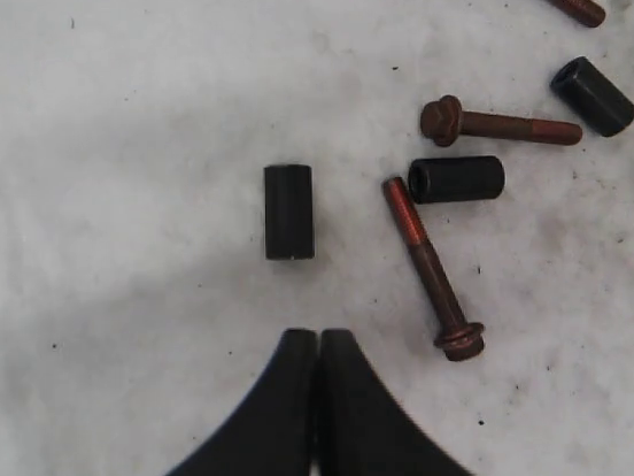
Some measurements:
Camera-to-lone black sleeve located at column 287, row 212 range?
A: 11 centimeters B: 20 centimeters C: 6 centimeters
B
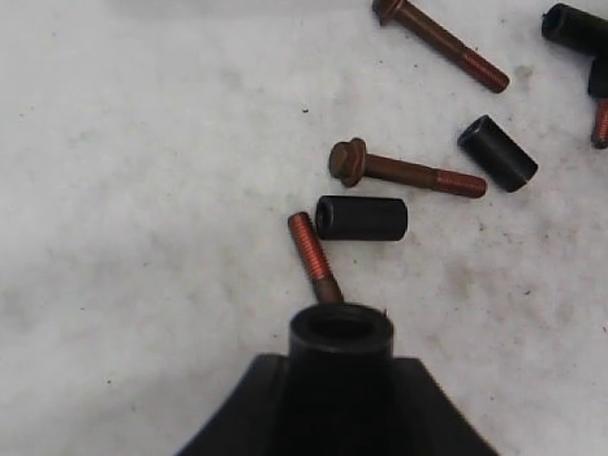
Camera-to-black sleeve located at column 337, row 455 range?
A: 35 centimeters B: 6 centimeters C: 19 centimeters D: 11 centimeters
D
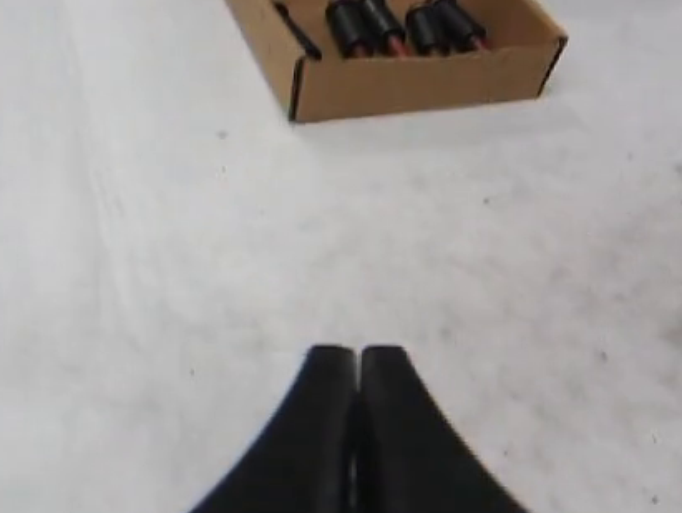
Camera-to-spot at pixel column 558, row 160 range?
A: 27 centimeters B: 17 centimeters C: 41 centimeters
C
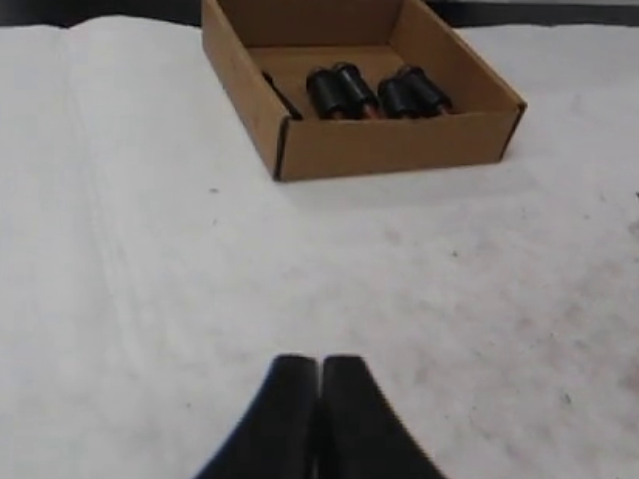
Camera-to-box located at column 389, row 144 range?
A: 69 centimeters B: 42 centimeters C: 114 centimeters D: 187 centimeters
B
